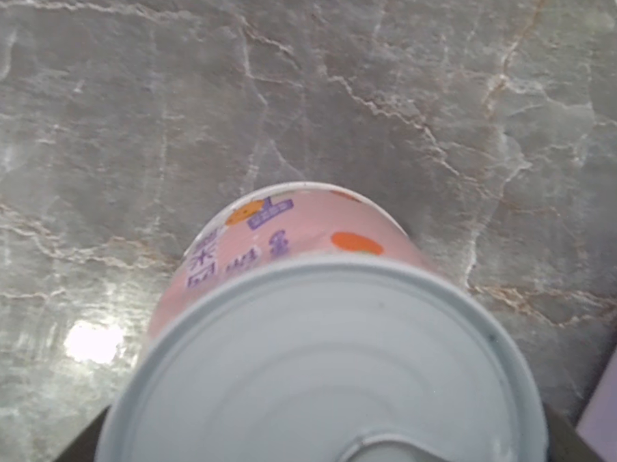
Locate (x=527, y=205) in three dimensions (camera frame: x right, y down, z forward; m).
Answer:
(0.067, -0.008, 0.139)

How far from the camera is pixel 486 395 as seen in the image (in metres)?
0.07

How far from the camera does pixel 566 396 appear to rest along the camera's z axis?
6.22 inches

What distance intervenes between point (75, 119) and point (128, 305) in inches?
2.00

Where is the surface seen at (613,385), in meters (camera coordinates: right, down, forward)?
(0.095, 0.044, 0.148)

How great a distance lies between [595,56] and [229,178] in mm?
111

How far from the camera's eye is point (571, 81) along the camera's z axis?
130 millimetres

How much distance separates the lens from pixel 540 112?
0.431 ft

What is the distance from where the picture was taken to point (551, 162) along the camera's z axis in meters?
0.14

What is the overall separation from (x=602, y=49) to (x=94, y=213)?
0.497ft

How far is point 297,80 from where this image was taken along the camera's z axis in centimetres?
12.3

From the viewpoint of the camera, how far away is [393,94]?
0.13 meters

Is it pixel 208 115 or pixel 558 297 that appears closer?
pixel 208 115

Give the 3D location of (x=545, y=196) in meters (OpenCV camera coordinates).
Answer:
(0.072, -0.011, 0.139)

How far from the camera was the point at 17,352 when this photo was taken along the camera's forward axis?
0.449ft

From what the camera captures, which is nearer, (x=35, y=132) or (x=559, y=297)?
(x=35, y=132)

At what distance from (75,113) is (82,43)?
1.7 cm

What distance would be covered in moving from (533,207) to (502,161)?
1.7 cm

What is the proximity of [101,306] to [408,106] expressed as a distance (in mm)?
102

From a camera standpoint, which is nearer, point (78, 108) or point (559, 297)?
point (78, 108)

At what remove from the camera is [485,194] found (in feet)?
0.45
